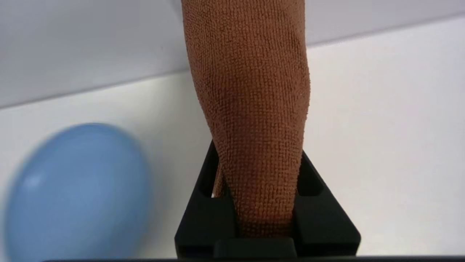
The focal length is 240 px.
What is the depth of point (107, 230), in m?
0.290
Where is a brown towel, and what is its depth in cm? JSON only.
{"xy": [250, 108], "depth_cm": 7.5}
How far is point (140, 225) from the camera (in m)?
0.285
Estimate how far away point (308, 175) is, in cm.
8.9
